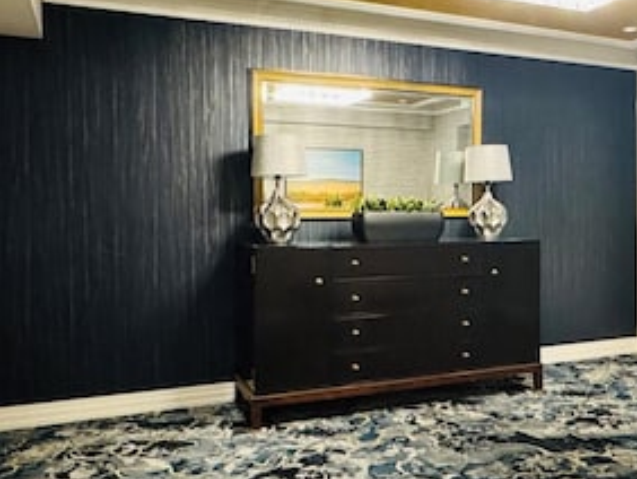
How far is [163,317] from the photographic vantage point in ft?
15.1

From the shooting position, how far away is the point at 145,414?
4.49 metres

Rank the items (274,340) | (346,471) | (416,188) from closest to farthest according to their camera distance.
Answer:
(346,471) → (274,340) → (416,188)

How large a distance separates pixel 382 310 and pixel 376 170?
1145 millimetres

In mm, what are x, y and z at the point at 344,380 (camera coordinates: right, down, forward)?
(199, 889, 4229)

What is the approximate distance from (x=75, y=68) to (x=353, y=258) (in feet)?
6.93

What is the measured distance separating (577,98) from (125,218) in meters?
3.76

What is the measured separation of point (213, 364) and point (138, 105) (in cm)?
179

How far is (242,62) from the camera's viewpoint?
15.3 feet

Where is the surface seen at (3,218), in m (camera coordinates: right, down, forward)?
(-1.84, -0.14, 4.35)

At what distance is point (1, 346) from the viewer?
4365 mm

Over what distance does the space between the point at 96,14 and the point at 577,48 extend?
3.70m

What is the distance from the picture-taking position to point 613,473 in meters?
3.03

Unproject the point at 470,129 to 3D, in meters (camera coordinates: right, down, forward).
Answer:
(1.25, -0.89, 5.14)

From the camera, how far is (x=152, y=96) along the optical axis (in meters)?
4.54

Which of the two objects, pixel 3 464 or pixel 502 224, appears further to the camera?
pixel 502 224

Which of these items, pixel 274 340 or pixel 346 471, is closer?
pixel 346 471

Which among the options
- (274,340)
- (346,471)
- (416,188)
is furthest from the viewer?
(416,188)

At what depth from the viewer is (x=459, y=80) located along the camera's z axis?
511 cm

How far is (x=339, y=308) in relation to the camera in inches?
166

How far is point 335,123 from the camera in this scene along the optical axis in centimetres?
482

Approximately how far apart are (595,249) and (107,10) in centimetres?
423

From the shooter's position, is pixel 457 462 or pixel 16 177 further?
pixel 16 177
